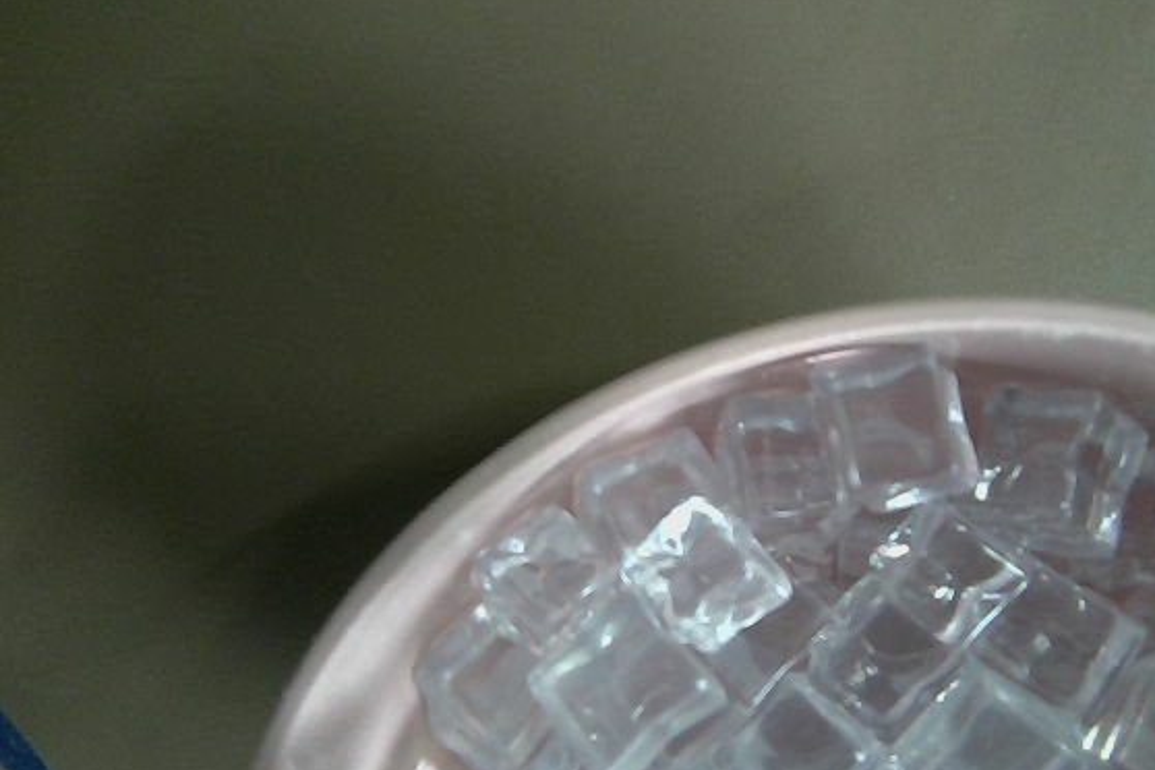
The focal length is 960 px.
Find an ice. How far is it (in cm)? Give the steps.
Position in the image: (891, 404)
Edge pixels: (832, 441), (960, 408)
Span in pixels = √((960 − 832)² + (441 − 408)²) = 132 px
Real span ≈ 2.1 cm
Depth = focal length × real span / span in pixels = 960 × 2.1 / 132 = 15.3 cm
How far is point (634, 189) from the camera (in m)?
0.205
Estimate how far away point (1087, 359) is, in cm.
13.5
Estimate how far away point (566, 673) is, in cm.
16.3
